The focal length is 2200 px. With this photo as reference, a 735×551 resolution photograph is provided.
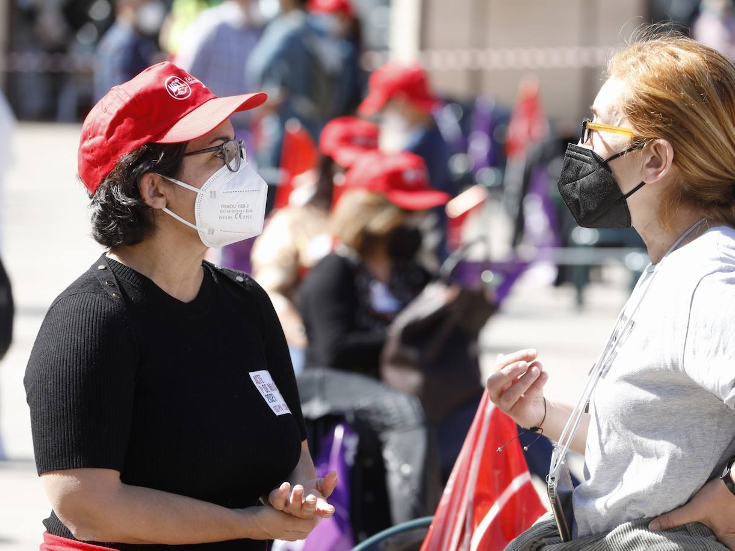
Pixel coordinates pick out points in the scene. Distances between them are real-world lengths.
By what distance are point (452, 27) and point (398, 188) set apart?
18.1 metres

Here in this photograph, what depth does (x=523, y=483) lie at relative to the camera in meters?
5.34

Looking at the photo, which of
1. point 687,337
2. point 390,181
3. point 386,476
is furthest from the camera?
point 390,181

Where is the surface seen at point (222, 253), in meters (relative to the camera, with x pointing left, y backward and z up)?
(0.93, -14.09, 0.14)

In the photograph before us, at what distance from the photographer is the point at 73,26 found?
4292 centimetres

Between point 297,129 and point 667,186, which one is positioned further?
point 297,129

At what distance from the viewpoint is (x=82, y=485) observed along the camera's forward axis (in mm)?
3932

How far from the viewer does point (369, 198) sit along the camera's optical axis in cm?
949

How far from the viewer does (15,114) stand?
39992 mm

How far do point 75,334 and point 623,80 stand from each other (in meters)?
1.14

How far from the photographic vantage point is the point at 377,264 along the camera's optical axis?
934cm

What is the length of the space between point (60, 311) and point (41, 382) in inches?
7.3

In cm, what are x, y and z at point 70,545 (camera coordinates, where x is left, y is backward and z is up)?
(57, -419, -51)

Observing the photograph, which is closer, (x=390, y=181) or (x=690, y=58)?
(x=690, y=58)

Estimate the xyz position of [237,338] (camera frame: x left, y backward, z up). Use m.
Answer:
(0.27, -4.56, -0.13)

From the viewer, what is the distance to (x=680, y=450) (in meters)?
3.90

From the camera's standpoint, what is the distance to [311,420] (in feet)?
24.3

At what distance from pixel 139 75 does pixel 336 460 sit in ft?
9.60

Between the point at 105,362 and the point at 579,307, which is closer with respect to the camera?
the point at 105,362

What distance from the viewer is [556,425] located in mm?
4716

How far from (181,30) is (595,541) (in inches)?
919

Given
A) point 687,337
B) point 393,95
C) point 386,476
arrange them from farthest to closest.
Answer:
point 393,95 > point 386,476 > point 687,337

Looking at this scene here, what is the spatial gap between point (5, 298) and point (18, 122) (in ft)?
101
